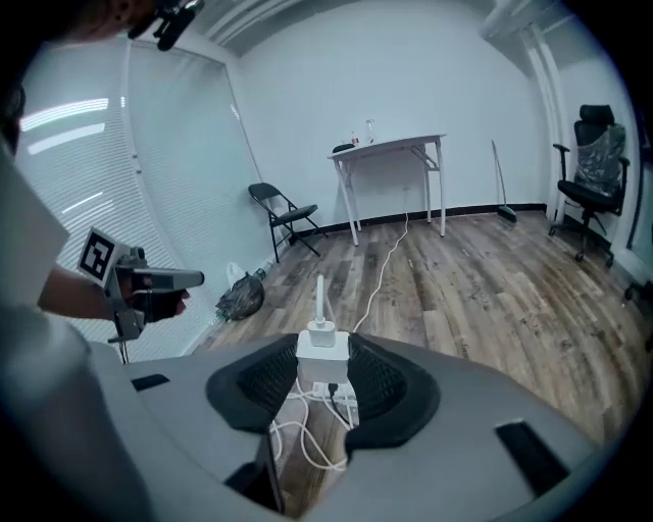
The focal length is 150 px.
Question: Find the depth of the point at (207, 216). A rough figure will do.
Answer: 98 cm, roughly.

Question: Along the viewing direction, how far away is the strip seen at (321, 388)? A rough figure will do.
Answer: Around 45 cm.

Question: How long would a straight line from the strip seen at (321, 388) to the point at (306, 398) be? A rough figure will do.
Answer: About 6 cm, straight-line.

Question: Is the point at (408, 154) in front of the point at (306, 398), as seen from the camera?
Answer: No.

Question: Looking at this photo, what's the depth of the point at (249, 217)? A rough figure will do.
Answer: Looks like 137 cm.

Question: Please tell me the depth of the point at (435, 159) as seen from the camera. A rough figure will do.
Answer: That's 116 cm.

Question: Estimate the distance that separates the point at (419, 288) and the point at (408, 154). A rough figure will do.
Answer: Just about 132 cm.

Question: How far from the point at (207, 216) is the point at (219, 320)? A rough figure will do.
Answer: It comes to 76 cm.

